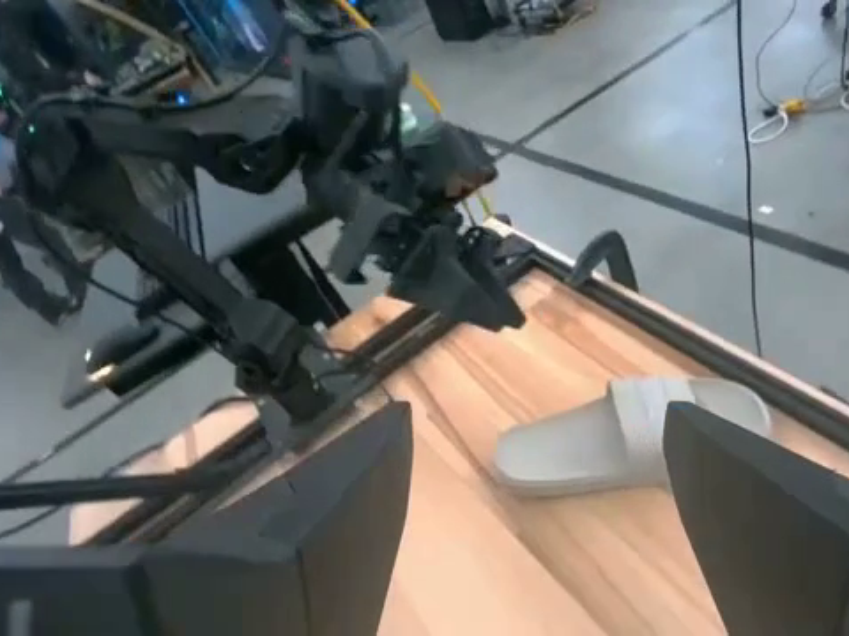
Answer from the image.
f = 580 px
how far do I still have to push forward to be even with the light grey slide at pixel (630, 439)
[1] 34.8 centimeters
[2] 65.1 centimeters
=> [1] 34.8 centimeters
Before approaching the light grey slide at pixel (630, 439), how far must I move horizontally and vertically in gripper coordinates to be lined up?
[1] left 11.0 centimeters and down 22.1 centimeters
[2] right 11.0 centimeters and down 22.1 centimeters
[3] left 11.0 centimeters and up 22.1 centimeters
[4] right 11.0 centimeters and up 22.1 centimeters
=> [2] right 11.0 centimeters and down 22.1 centimeters
